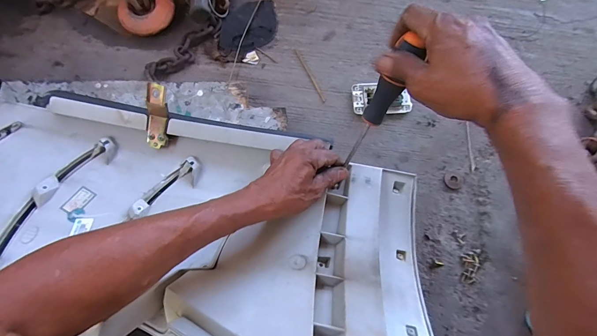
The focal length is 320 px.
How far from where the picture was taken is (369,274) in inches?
15.15

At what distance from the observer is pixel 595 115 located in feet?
1.916

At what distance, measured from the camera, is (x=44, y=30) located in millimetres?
628

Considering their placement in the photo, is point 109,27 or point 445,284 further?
point 109,27

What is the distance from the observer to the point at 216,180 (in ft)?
1.517

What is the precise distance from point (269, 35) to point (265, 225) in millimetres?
411

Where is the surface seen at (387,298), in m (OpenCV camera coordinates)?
(0.113, 0.166, 0.403)

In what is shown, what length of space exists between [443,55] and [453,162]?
0.385 metres

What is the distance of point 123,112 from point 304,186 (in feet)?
0.922

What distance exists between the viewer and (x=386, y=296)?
15.90 inches

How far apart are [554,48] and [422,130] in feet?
1.106

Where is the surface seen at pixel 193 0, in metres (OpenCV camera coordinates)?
(-0.199, -0.319, 0.601)

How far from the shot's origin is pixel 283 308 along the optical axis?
0.351 meters

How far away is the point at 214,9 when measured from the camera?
64.3cm

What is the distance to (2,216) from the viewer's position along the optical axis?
1.319 feet

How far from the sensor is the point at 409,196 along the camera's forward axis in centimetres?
47.5

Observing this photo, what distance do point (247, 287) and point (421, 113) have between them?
0.456 meters

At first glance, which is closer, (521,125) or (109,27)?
(521,125)

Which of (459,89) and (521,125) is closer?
(521,125)

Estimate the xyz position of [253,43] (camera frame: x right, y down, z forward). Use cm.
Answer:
(-9.0, -25.1, 63.8)

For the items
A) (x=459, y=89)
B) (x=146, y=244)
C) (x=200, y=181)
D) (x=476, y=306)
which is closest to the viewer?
(x=459, y=89)

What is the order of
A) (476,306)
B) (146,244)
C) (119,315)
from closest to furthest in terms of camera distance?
(146,244) < (119,315) < (476,306)

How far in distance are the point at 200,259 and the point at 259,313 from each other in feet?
0.384
